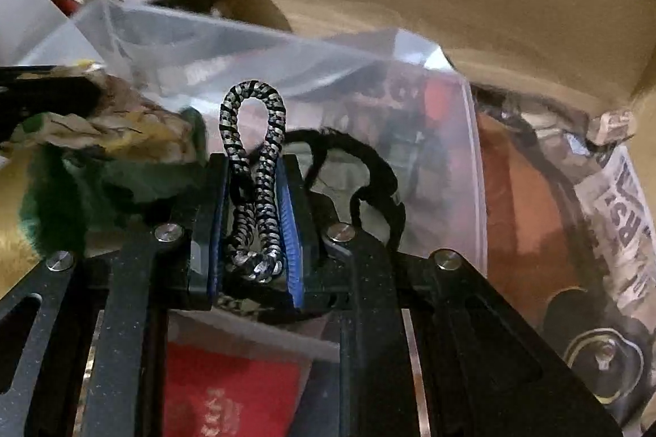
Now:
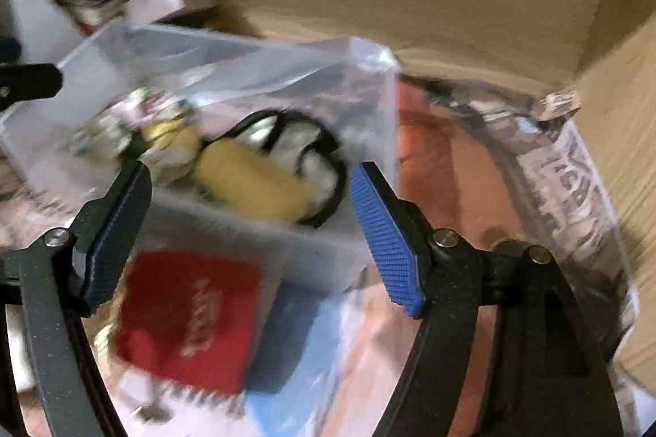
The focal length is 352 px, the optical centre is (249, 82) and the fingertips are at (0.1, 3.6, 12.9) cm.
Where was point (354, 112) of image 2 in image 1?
[399, 124]
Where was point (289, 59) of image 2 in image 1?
[321, 55]
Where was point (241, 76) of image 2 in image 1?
[261, 73]
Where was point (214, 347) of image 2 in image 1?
out of view
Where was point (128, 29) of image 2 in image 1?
[120, 9]
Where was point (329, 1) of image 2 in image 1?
out of view
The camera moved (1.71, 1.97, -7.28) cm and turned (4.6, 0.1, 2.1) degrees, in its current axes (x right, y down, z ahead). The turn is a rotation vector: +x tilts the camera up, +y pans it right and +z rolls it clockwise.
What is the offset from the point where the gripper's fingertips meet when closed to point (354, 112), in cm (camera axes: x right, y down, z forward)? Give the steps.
Same point in image 1: (399, 124)
Lens distortion: too large to triangulate
Estimated depth ≈ 30.0 cm
Right of the camera ≈ 9.3 cm
Down from the camera ≈ 2.7 cm
Offset = (right, down, depth) - fingertips = (9.3, 2.7, 30.0) - (0.1, 3.6, 12.9) = (9.2, -0.9, 17.1) cm
Between the fingers? no
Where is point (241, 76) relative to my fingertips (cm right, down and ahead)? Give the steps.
Same point in image 1: (261, 73)
Lens distortion: small
With the camera's turn undone = (261, 73) rotated by (-4.6, -0.1, -2.1) degrees = (261, 101)
Parallax in y = 101 - 76 = 25 px
Pixels from centre = 101 - 82 = 19 px
Depth = (focal length · move down - pixels from centre · move ahead) / parallax = (352 · 1.97 - 19 · (-7.28)) / 25 = (693.44 - (-138.32)) / 25 = 831.76 / 25 = 33.3 cm
Right of the camera = (x - centre x) · depth / focal length = (241 - 249) · 33.3 / 352 = -0.8 cm
Down from the camera = (y - centre y) · depth / focal length = (76 - 82) · 33.3 / 352 = -0.6 cm
Offset = (right, down, depth) - fingertips = (-0.8, -0.6, 33.3) - (0.1, 3.6, 12.9) = (-0.9, -4.2, 20.4) cm
Between the fingers? no
